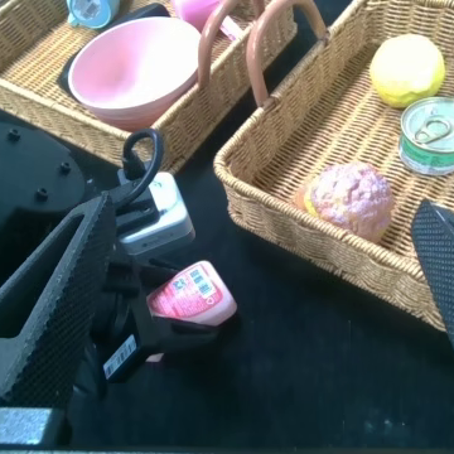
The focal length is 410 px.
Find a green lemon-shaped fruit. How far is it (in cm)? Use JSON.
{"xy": [407, 68], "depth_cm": 38.3}
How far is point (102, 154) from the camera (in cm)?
47.3
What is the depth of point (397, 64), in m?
0.39
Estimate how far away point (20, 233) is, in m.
0.19
